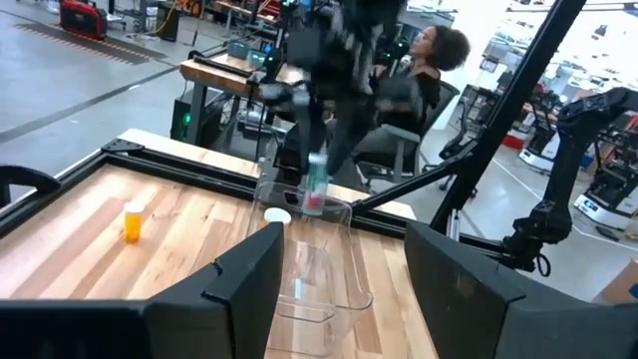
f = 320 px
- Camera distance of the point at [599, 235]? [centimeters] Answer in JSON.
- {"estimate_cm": 390.3}
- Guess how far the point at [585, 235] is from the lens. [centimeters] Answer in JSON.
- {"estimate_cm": 376.3}
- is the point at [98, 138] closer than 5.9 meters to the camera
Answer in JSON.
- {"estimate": true}
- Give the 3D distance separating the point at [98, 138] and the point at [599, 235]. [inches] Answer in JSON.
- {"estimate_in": 212.6}
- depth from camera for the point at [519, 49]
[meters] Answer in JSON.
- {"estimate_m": 4.835}
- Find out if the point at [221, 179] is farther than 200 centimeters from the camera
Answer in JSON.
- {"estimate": false}
